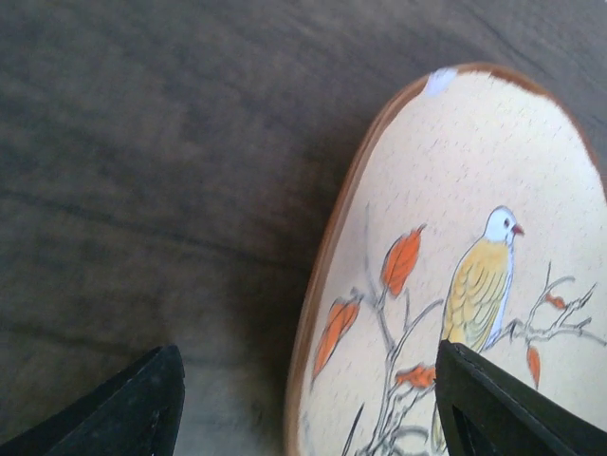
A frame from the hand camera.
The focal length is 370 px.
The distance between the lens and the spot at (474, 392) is 7.3 cm.
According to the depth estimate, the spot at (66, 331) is 8.9 cm from the camera.
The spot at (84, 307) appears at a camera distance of 9.1 cm.
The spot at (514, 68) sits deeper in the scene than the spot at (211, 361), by 8.3 cm.
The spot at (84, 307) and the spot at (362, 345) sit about 8.0 cm from each other.
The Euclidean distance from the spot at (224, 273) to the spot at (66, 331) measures 4.1 cm.
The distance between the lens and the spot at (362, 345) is 11.9 cm.
